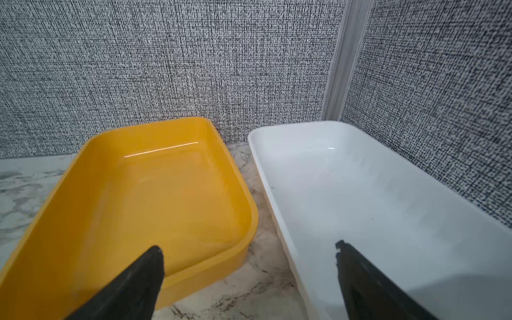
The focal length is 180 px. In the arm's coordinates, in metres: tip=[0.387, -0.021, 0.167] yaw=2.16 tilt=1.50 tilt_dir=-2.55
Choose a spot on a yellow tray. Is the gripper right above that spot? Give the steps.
Yellow tray: pixel (152, 186)
Spot straight below the gripper: below the image
Gap right in the image ≈ -0.201 m
Gap up in the image ≈ 0.221 m
Image right, in the arm's axes = (cos(yaw), sin(yaw)) = (cos(2.16), sin(2.16)) = (-0.556, 0.831)
Image up, in the arm's axes = (-sin(yaw), cos(yaw)) = (-0.831, -0.556)
Move = gap right × image right + gap up × image up = -0.201 × (-0.556, 0.831) + 0.221 × (-0.831, -0.556) = (-0.072, -0.290) m
New position = tip + move = (0.387, -0.021) + (-0.072, -0.290) = (0.315, -0.311) m
Distance to move = √((-0.072)² + (-0.290)²) = 0.299 m
Lined up (within 0.02 m)? 0.299 ≥ 0.02, so no
